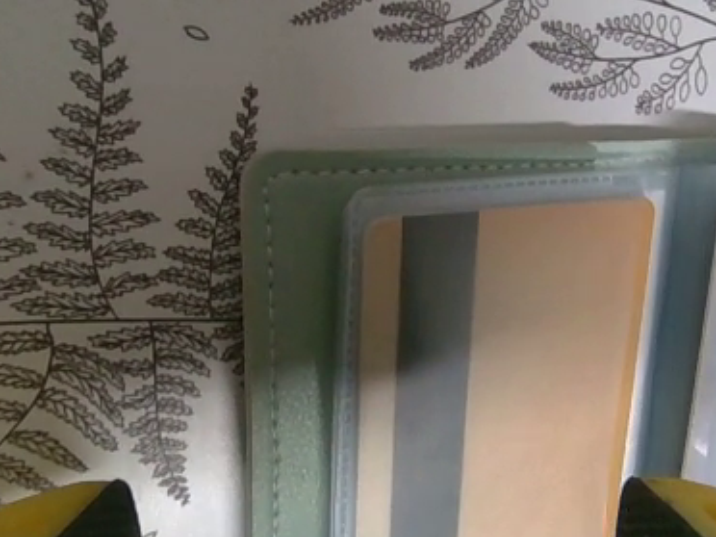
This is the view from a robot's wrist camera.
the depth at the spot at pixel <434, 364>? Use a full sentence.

The spot at pixel <434, 364> sits 11.8 cm from the camera.

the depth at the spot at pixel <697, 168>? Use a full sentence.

The spot at pixel <697, 168> sits 12.8 cm from the camera.

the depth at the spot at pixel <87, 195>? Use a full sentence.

The spot at pixel <87, 195> sits 9.7 cm from the camera.

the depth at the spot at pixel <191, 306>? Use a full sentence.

The spot at pixel <191, 306> sits 10.6 cm from the camera.

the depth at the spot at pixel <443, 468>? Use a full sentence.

The spot at pixel <443, 468> sits 12.5 cm from the camera.

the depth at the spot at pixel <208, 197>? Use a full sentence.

The spot at pixel <208, 197> sits 10.3 cm from the camera.

